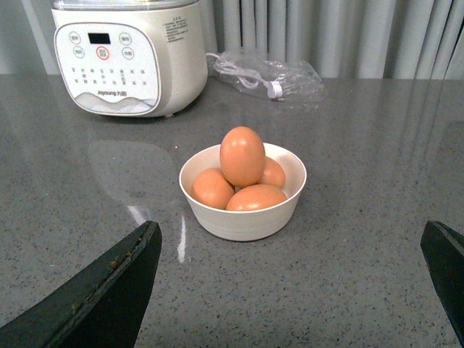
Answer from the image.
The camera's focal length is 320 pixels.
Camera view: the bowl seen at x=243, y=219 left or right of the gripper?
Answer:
left
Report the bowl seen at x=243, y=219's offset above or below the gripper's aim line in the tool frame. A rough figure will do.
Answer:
0.11 m down
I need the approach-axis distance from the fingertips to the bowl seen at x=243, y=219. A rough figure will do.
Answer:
0.13 m
